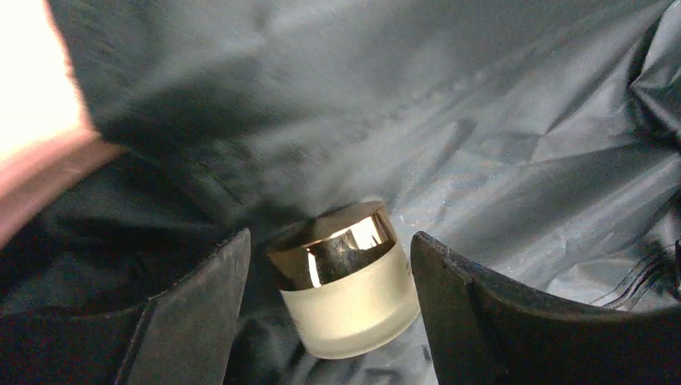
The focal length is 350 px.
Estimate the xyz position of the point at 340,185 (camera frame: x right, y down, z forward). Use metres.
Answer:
(0.003, -0.005, 0.156)

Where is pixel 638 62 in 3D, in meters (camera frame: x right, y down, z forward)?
(0.174, -0.077, 0.196)

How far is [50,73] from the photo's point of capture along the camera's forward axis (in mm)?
61

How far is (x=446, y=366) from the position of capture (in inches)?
4.09

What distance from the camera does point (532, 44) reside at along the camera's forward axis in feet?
0.467

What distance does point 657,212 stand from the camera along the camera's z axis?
202 millimetres

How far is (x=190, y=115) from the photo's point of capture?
0.246 feet

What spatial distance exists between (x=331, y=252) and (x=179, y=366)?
6.2 cm

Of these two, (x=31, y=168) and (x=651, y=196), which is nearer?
(x=31, y=168)

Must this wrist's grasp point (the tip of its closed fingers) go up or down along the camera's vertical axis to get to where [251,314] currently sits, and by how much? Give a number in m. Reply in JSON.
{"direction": "down", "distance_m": 0.038}

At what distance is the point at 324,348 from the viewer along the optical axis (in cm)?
13.4

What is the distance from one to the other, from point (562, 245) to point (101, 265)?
21.3 cm

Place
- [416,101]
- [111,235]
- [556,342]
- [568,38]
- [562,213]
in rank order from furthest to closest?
[562,213], [568,38], [416,101], [111,235], [556,342]

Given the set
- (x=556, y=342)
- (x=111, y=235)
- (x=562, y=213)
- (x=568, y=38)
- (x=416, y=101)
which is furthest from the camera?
(x=562, y=213)

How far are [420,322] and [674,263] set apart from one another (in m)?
0.168

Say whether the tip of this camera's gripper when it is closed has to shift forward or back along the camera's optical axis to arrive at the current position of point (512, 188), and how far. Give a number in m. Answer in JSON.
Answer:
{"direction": "forward", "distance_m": 0.041}

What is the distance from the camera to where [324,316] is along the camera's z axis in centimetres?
13.2

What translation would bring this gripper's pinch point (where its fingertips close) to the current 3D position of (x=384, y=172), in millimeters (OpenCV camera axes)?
(26, -29, 15)

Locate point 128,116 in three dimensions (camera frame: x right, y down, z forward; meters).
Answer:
(-0.040, -0.015, 0.067)

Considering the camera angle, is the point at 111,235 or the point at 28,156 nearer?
the point at 28,156

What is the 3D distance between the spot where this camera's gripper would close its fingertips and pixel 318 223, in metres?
0.008

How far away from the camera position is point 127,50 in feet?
0.203

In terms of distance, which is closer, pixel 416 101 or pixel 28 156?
pixel 28 156

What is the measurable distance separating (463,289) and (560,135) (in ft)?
0.523

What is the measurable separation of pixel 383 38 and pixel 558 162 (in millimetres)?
162

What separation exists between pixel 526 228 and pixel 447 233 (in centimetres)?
4.5

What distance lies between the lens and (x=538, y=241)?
18.4 centimetres
